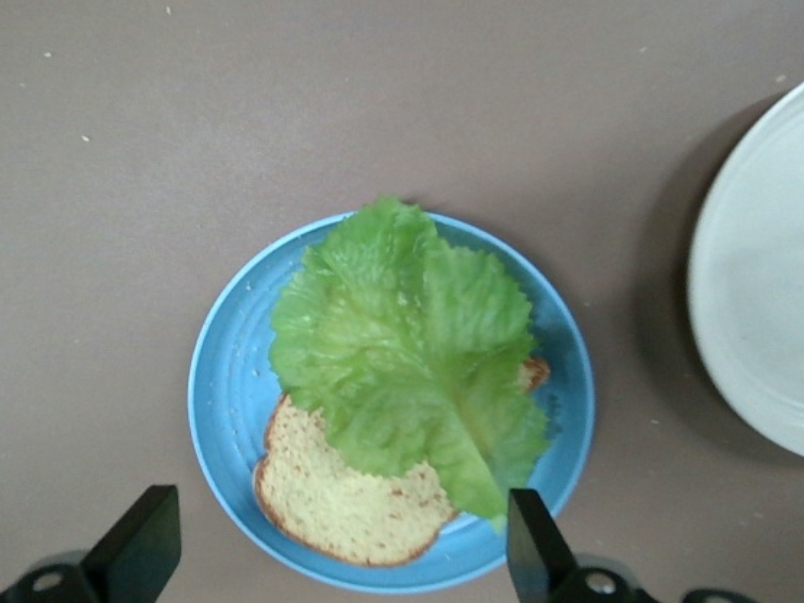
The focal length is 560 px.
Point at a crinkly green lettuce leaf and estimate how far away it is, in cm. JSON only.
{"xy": [404, 354], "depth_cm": 25.3}
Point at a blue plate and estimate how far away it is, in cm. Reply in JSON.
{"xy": [226, 426], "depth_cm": 29.1}
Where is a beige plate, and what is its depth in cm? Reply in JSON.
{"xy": [790, 281], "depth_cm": 27.4}
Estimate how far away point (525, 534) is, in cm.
12.8
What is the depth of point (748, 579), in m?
0.31
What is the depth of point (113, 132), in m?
0.28
